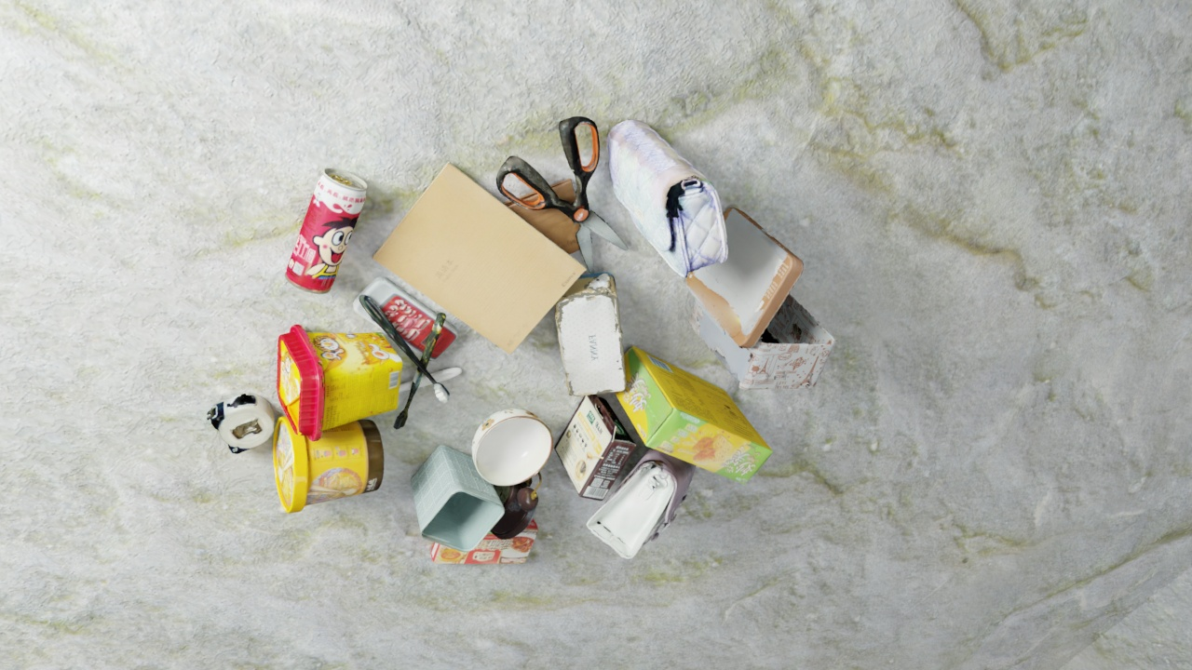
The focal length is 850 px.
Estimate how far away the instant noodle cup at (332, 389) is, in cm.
102.5
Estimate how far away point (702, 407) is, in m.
1.191
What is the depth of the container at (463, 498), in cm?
117.9
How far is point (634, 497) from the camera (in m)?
1.210
